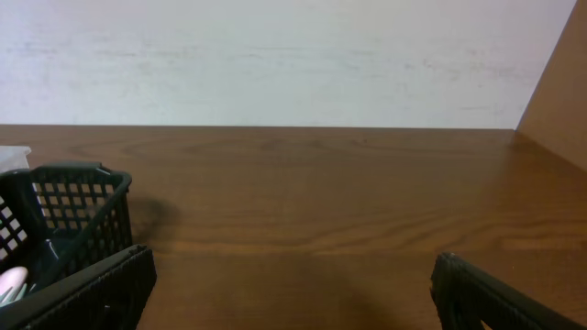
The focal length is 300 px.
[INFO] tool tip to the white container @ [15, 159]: 37.5 cm.
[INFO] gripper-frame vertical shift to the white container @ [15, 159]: Down by 5.8 cm.
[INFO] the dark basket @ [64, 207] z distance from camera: 30.7 cm.
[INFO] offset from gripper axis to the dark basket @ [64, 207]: Left by 23.7 cm; down by 9.8 cm.
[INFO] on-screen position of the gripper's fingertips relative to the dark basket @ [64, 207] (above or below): Below.
